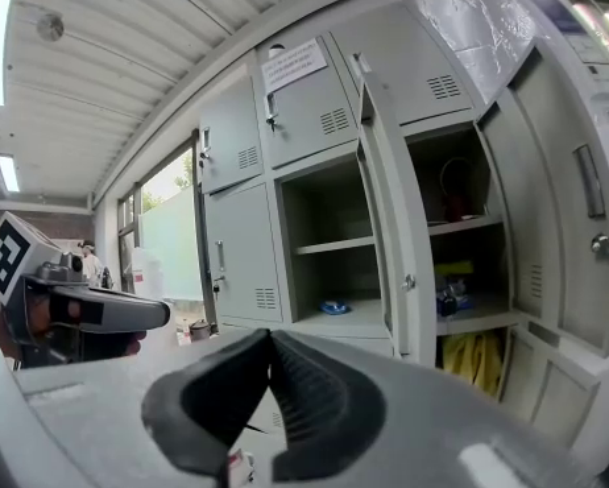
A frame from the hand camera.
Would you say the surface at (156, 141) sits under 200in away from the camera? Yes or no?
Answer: yes
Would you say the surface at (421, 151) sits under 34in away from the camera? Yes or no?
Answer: yes
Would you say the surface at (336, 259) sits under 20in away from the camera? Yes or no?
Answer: no
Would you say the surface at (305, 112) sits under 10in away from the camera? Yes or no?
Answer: no
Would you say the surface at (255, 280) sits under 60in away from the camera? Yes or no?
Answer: yes
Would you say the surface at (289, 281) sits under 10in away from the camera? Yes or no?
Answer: no
